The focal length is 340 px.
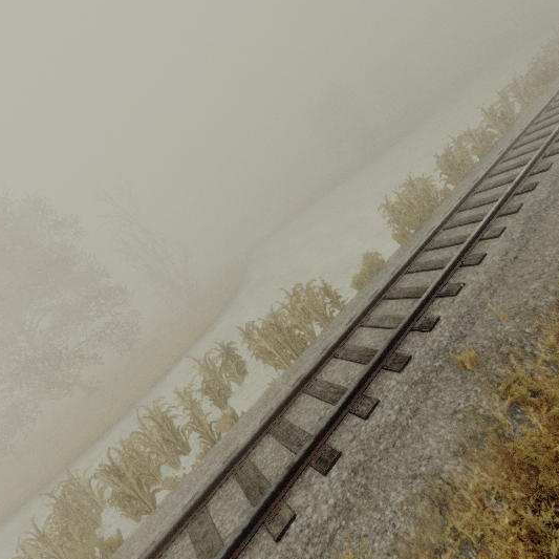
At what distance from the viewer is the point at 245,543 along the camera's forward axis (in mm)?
4756

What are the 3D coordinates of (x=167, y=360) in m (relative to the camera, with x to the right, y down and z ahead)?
(-6.62, 4.72, 20.37)

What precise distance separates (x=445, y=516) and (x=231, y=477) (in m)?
3.84

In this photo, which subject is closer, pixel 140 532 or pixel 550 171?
pixel 140 532

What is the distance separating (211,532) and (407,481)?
321cm

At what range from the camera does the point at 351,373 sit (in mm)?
6498

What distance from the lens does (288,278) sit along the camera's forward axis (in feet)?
66.0

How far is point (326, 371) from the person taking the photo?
7.15 m

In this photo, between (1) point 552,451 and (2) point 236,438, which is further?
(2) point 236,438

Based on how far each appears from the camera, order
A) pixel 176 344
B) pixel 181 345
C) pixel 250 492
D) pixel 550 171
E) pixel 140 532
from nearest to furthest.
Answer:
pixel 250 492 < pixel 140 532 < pixel 550 171 < pixel 181 345 < pixel 176 344

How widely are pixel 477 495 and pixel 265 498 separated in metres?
2.77

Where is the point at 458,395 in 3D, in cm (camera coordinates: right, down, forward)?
(253, 162, 472)

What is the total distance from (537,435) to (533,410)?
31 centimetres

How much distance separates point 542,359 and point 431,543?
2.78 meters

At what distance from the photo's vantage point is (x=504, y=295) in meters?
5.77

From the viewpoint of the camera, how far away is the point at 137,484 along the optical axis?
8.10m

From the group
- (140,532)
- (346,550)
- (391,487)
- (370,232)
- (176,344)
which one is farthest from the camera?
(176,344)

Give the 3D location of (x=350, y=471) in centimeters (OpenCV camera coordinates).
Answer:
(99, 263, 474)

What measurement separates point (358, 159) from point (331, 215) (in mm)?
29183

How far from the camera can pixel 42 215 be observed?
79.8 ft

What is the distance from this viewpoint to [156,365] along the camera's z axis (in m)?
20.8
